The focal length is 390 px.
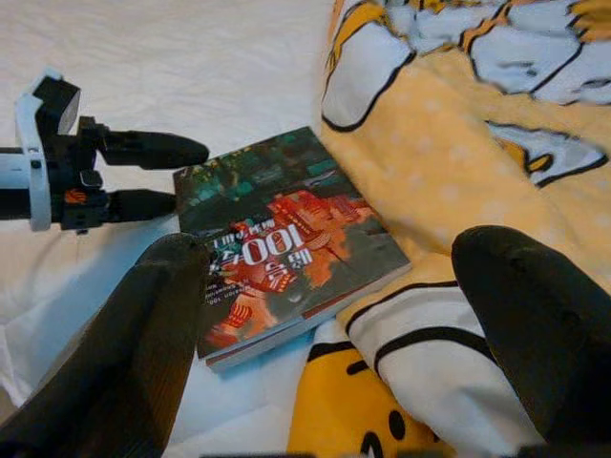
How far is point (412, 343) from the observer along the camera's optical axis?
153mm

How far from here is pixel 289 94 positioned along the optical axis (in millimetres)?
451

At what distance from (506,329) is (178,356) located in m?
0.069

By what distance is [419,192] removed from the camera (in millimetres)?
231

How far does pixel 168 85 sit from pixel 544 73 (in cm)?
44.5

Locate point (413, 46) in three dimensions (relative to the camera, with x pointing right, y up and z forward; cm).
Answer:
(13.6, 22.3, 47.4)

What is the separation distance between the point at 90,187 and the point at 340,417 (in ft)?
0.669

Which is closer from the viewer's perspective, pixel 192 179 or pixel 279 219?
pixel 279 219

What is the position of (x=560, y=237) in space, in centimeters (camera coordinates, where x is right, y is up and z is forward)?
(11.8, -0.5, 17.5)

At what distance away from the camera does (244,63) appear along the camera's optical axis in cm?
52.7

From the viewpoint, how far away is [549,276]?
0.069 m

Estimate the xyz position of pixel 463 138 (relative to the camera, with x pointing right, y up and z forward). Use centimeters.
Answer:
(9.4, 5.2, 22.6)

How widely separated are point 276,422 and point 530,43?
47.2cm

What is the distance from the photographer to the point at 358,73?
1.064 feet

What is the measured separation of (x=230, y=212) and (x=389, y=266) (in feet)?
0.450

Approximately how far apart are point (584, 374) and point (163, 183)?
0.366m

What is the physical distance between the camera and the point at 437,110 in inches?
9.70

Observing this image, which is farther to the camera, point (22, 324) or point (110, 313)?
point (22, 324)

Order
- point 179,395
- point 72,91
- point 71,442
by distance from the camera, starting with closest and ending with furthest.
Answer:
point 71,442 → point 179,395 → point 72,91

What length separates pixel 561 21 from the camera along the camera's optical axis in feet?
1.501

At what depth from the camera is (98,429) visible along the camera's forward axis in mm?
54

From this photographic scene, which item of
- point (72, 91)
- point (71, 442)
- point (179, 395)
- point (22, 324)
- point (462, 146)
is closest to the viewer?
point (71, 442)

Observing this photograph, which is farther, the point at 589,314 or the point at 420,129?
the point at 420,129
